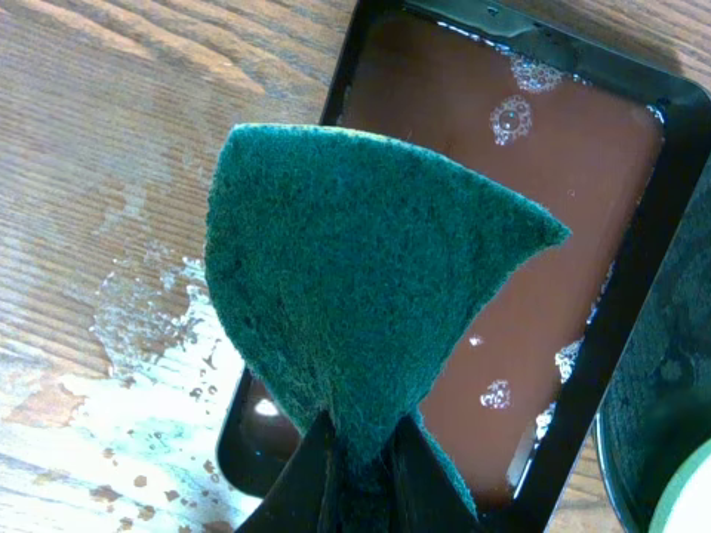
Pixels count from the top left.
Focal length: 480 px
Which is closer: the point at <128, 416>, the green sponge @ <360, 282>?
Closer: the green sponge @ <360, 282>

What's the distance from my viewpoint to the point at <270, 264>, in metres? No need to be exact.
It's 0.09 metres away.

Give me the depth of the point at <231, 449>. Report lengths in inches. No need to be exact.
Roughly 11 inches.

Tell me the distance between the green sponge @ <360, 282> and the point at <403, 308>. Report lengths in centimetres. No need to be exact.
I get 1 centimetre.

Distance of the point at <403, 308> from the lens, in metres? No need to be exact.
0.09 metres, roughly.

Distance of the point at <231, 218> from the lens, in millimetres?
Maybe 96 millimetres.

